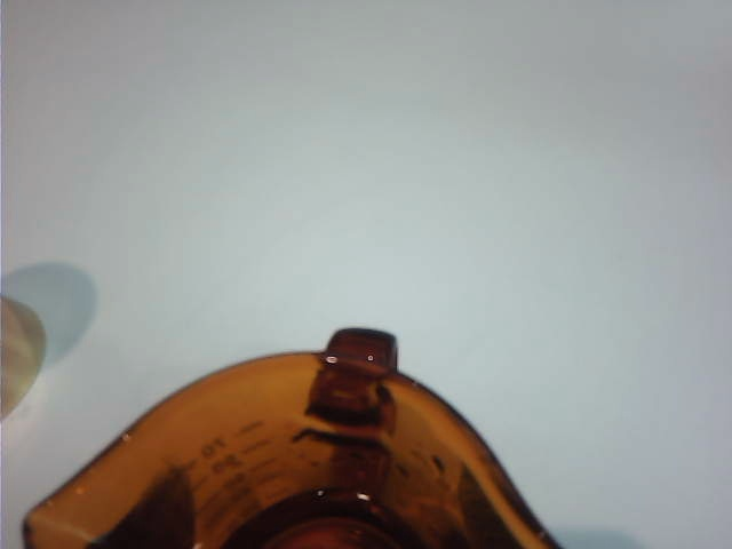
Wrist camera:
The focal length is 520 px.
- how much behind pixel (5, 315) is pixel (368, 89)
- 0.078 m
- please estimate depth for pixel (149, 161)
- 0.207 m
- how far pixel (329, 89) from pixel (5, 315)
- 0.151 m
